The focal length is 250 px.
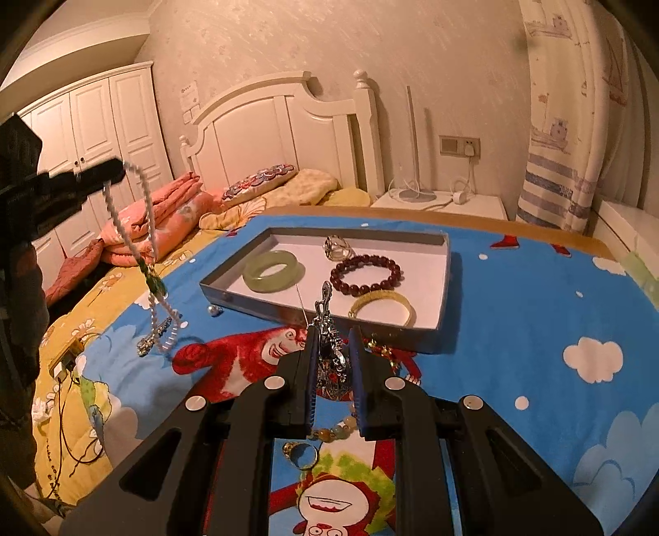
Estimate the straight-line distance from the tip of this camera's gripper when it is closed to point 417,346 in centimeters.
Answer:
10.7

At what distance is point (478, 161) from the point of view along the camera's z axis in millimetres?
849

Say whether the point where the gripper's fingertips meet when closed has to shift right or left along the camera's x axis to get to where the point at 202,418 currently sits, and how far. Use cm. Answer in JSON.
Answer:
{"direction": "left", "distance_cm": 3.7}

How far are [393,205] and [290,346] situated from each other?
0.801 m

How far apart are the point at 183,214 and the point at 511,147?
58.92 inches

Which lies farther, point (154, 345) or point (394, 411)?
point (154, 345)

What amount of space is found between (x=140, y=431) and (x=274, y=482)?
152mm

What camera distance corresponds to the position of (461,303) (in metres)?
0.244

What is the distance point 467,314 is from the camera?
0.230 m

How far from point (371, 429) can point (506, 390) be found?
165 mm

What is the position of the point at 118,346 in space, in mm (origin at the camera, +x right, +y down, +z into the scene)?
(-314, 108, 265)

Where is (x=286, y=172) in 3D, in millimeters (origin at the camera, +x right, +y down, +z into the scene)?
(-201, -449, 1073)

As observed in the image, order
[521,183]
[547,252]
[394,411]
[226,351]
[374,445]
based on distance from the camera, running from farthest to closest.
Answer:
[521,183] → [547,252] → [226,351] → [374,445] → [394,411]

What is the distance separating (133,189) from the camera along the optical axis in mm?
1619

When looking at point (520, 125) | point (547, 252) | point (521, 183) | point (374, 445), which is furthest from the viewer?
point (521, 183)

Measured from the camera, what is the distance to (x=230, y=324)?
0.916 ft

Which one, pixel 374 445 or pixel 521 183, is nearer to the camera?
pixel 374 445

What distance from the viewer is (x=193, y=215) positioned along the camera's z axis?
3.676 feet

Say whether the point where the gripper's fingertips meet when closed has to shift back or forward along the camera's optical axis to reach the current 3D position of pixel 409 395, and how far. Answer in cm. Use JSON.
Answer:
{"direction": "back", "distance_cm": 6.1}

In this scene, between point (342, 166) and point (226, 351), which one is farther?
point (342, 166)

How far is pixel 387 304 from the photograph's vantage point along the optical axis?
264mm

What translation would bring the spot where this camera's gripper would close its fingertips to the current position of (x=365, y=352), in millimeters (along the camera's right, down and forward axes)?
(13, -4, -30)

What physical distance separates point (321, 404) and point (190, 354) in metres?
0.165

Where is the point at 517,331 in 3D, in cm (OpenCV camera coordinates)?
(18.2, 5.7, 19.4)

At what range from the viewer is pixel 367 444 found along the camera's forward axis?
148 millimetres

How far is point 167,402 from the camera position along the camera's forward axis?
7.51 inches

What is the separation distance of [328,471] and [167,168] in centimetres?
257.5
